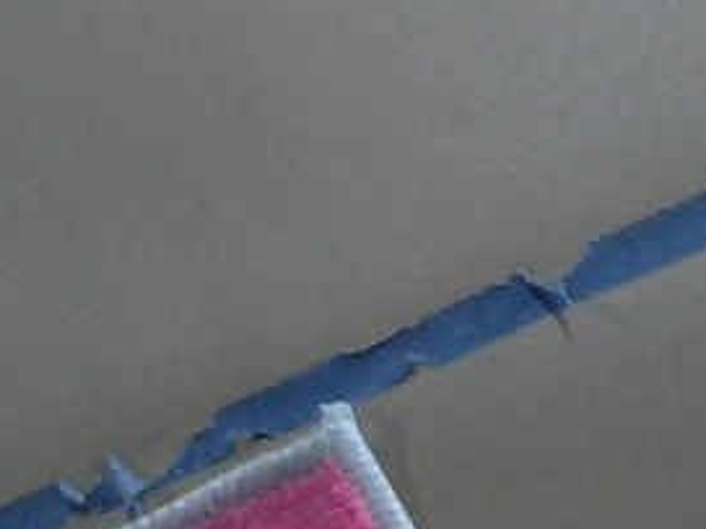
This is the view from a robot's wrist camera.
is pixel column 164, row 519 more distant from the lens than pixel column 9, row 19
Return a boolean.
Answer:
False
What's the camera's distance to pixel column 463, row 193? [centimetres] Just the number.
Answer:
24
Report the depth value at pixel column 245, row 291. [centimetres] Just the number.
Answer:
25
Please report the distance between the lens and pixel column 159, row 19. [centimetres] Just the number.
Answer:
26
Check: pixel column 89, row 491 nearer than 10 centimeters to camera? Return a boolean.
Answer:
False
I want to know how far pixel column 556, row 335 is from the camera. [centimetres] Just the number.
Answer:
23
